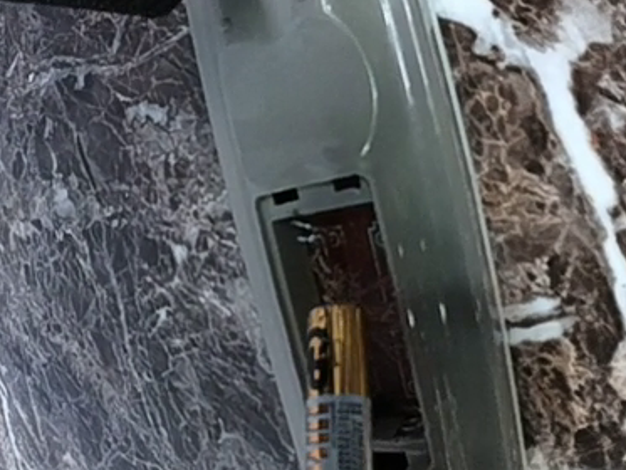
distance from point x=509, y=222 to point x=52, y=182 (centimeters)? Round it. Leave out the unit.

14

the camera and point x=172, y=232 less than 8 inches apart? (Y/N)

Y.

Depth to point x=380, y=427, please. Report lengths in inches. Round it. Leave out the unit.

4

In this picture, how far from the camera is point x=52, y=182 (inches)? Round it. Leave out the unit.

7

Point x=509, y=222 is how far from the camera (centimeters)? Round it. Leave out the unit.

10

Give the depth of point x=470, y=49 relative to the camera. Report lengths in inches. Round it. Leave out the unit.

4

